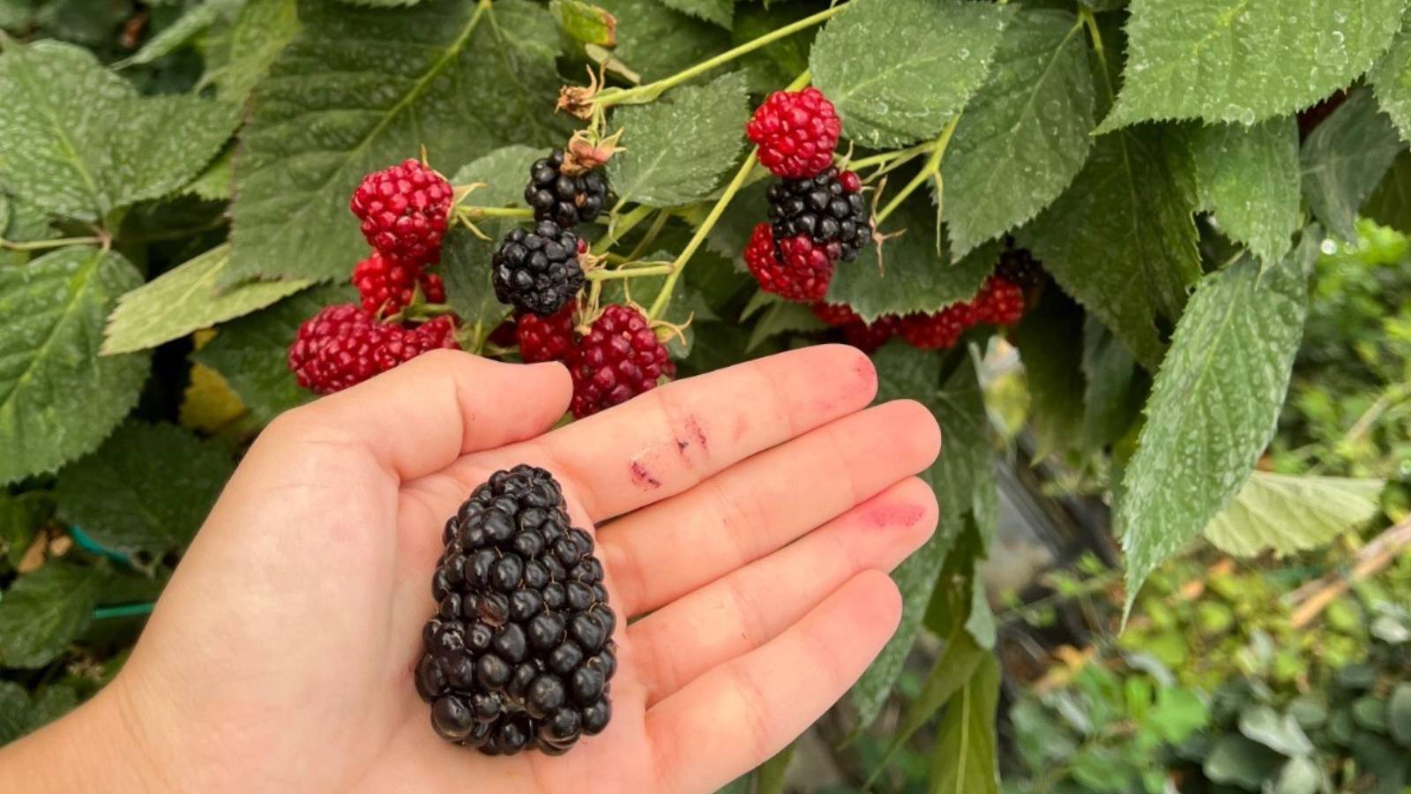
the red raspberry-like fruit at [357, 347] overall length: 1.2 in
required jaw opening for the ripe black blackberry at [517, 624]: 1.3 in
which farther the green leaf at [1213, 404] or the serrated leaf at [950, 495]: the serrated leaf
